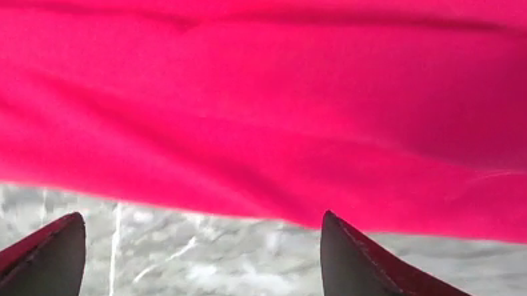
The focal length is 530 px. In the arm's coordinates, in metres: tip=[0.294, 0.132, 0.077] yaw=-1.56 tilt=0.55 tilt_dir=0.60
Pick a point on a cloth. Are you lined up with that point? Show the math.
Cloth: pixel (378, 35)
Where the gripper would land: (262, 143)
Offset right in the image ≈ 0.039 m
Offset up in the image ≈ 0.044 m
Image right, in the arm's axes = (cos(yaw), sin(yaw)) = (cos(-1.56), sin(-1.56)) = (0.011, -1.000)
Image up, in the arm's axes = (-sin(yaw), cos(yaw)) = (1.000, 0.011)
Move = offset right * image right + offset up * image up = 0.039 * (0.011, -1.000) + 0.044 * (1.000, 0.011) = (0.044, -0.039) m
New position = tip + move = (0.294, 0.132) + (0.044, -0.039) = (0.338, 0.093) m
Length of the move = sqrt(0.044^2 + (-0.039)^2) = 0.059 m
Lined up (within 0.02 m)? 0.059 >= 0.02, so no
